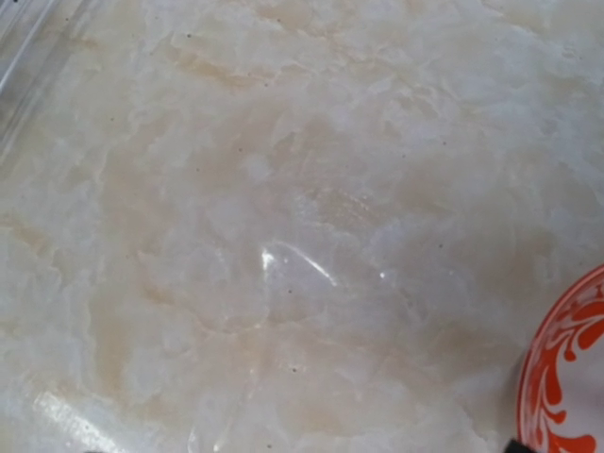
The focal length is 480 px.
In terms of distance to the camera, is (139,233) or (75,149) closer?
(139,233)

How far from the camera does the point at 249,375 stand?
0.735ft

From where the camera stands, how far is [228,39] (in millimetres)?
278

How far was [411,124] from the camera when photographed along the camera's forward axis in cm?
24.6

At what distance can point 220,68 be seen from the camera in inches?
10.73

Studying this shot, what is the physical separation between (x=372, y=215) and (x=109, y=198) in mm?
146

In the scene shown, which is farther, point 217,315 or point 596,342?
point 217,315

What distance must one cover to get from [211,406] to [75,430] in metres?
0.08

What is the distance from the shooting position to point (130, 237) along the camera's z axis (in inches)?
9.94

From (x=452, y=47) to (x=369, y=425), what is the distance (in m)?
0.20

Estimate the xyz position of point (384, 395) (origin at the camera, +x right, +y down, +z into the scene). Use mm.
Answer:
(40, 78, 212)

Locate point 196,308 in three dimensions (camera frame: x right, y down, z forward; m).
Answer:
(-0.050, 0.041, 0.236)

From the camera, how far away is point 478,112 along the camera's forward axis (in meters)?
0.24

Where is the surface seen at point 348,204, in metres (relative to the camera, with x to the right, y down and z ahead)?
(0.026, -0.011, 0.239)

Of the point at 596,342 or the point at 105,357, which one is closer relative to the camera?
the point at 596,342

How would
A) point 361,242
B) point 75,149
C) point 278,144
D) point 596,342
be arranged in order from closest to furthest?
point 596,342, point 361,242, point 278,144, point 75,149

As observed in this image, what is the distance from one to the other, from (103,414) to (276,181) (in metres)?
0.15

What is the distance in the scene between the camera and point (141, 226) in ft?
0.83

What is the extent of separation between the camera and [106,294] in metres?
0.25

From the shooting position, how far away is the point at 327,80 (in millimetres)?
260

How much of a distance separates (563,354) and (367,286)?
94 mm

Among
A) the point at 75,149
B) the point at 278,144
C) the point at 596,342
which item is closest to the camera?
the point at 596,342

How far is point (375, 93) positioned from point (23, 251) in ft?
0.73
